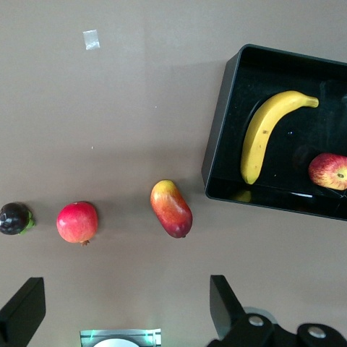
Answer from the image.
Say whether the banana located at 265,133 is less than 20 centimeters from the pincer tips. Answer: no
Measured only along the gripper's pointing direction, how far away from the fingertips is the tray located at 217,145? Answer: Approximately 28.4 centimeters.
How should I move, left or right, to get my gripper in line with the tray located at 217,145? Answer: Right.
